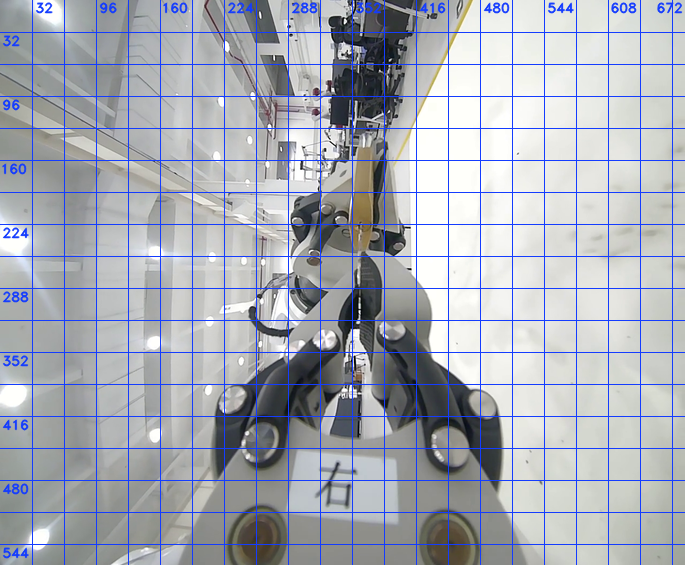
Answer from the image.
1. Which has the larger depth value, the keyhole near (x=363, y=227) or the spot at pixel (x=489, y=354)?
The spot at pixel (x=489, y=354)
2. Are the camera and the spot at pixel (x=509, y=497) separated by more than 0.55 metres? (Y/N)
N
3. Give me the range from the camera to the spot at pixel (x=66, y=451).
2.38 metres
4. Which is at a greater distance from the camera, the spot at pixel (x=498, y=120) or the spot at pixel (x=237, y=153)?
The spot at pixel (x=237, y=153)
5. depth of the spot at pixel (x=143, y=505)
3.02 metres
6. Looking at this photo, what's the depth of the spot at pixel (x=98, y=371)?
2.69 metres
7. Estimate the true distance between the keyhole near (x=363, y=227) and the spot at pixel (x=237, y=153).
5.83 metres
